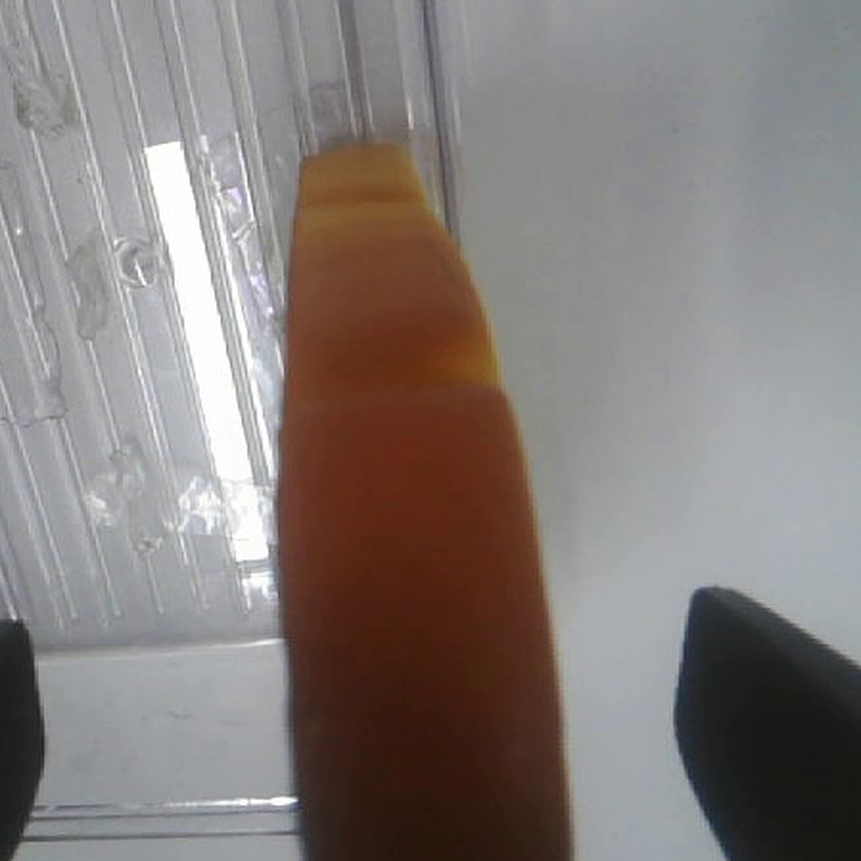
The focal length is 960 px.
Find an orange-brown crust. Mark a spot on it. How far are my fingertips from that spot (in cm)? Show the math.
Where the fingertips would meet: at (343, 674), depth ≈ 12.0 cm
Orange-brown crust: at (397, 576), depth ≈ 7.2 cm
Ahead = object depth - fingertip depth = 7.2 - 12.0 = -4.8 cm
Right of the fingertips ≈ 0.4 cm
Down from the fingertips ≈ -2.0 cm
Total distance = √(ahead² + right² + down²) = √((-4.8)² + 0.4² + (-2.0)²) = 5.2 cm
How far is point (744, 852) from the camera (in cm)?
10.6
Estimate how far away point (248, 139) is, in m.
0.183
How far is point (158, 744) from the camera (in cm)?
24.2
